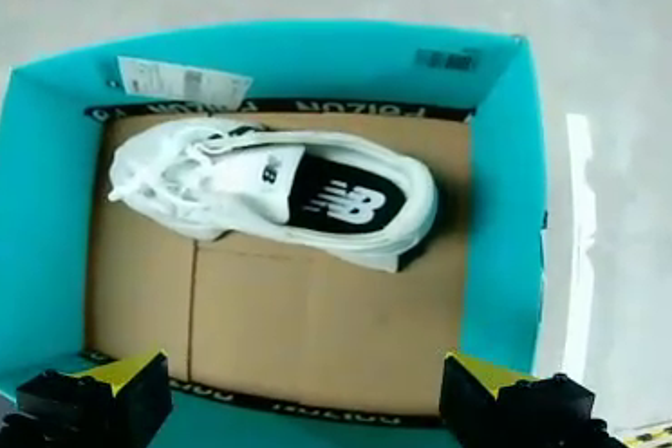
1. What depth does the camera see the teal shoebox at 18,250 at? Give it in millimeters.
Somewhere near 276 millimeters.
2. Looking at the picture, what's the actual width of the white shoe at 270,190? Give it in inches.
My estimate is 3.0 inches.
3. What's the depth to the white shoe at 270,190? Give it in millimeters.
247 millimeters from the camera.
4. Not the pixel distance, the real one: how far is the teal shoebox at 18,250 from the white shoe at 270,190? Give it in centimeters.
Approximately 24.5 centimeters.
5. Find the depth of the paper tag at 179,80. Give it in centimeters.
Around 28.5 centimeters.
